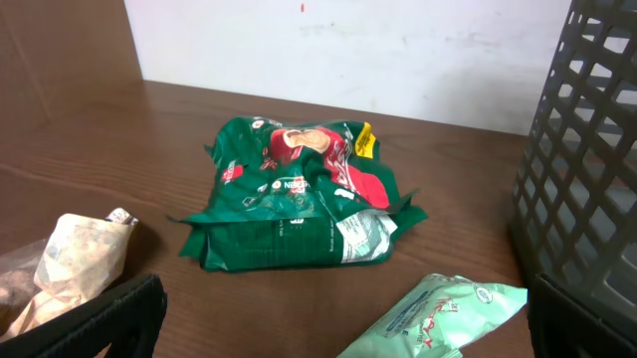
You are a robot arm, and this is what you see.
If someone looks at this photo as it is, which side, left or right, should they search for the pale green packet at (x=452, y=309)?
Answer: right
With pixel x growing to the right, is the gripper's x-coordinate larger or smaller than the pale green packet at (x=452, y=309)'s in the camera image?
Answer: smaller
